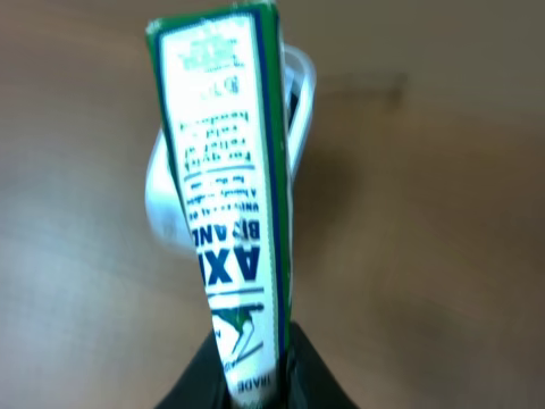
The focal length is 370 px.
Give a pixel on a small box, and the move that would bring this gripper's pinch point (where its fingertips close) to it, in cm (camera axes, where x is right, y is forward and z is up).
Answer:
(223, 170), offset (-0.5, -3.0, 4.0)

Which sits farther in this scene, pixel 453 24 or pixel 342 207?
pixel 453 24

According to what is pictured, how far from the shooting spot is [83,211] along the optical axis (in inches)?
11.45

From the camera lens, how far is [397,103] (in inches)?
13.93

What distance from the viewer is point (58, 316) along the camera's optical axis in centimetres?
25.4

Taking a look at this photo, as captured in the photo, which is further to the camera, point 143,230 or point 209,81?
point 143,230

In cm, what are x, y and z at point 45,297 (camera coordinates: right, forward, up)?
(-16.4, 26.0, -6.7)

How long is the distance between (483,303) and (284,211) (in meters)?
0.266

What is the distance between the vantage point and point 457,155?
332mm

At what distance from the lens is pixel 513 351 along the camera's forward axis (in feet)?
0.855

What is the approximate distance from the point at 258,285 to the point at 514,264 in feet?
0.967

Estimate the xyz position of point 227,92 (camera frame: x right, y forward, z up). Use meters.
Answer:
(-0.008, 0.064, 0.020)

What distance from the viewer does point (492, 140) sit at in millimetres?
340

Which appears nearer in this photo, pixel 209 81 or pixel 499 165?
pixel 209 81

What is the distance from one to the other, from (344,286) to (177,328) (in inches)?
4.88

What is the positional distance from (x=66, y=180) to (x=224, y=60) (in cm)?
29.0

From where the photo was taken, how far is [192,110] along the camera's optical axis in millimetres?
64

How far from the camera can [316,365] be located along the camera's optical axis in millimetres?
69
